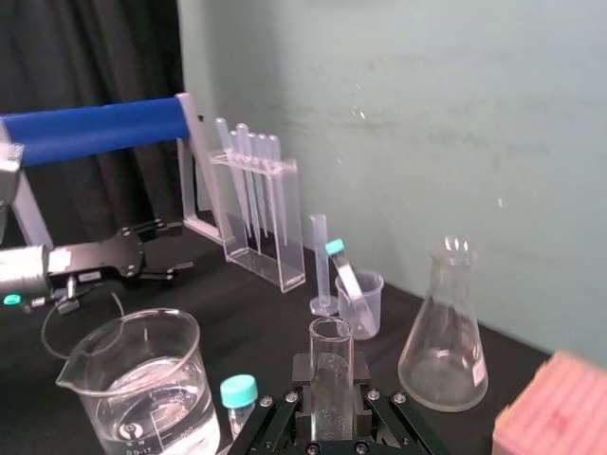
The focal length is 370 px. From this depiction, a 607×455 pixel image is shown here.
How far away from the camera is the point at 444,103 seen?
26.09 inches

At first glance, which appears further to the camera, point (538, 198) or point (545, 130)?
point (538, 198)

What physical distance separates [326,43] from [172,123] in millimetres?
385

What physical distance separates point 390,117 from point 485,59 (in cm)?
21.1

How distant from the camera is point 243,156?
52.0 cm

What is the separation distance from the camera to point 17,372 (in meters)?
0.46

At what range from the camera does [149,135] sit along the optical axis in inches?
24.53

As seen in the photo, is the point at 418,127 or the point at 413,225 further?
the point at 413,225

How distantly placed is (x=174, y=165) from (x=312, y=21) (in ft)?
1.60

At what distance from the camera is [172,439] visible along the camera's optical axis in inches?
10.49

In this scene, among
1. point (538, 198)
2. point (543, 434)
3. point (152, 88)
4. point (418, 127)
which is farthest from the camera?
point (152, 88)

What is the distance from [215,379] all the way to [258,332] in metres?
0.08

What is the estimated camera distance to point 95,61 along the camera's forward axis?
0.89m

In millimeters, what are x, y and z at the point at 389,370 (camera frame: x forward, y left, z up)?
(370, -82, -136)

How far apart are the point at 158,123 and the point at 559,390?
2.112 ft

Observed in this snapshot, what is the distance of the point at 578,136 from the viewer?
1.752 feet

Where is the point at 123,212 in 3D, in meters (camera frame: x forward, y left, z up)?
(1.072, 0.529, 0.060)

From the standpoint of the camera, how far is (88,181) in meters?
1.04

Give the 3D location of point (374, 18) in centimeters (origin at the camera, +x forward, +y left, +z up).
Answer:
(69.6, -12.6, 40.4)

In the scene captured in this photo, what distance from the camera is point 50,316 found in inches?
22.36

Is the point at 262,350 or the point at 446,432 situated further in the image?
the point at 262,350

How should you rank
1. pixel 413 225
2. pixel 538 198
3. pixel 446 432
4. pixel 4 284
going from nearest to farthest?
pixel 446 432, pixel 4 284, pixel 538 198, pixel 413 225

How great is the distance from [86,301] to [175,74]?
2.821 ft
